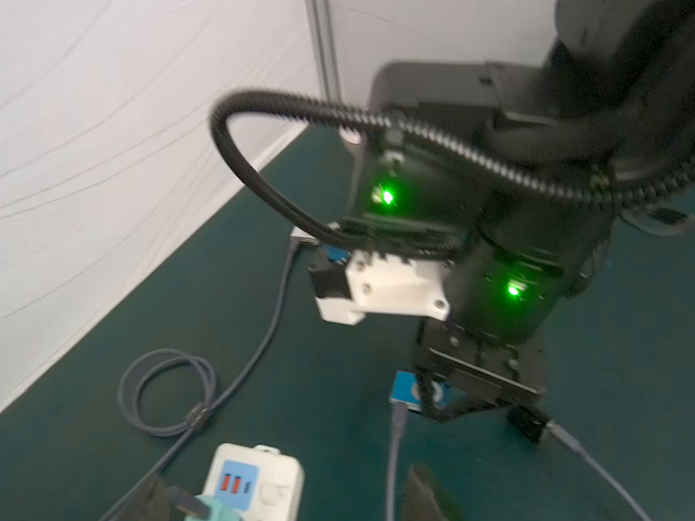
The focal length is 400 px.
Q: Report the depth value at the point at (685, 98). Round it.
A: 16 centimetres
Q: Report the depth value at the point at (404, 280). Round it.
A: 26 centimetres
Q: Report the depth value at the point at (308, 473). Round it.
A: 35 centimetres
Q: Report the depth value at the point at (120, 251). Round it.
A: 53 centimetres
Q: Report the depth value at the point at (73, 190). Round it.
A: 45 centimetres
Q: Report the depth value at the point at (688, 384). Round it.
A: 38 centimetres
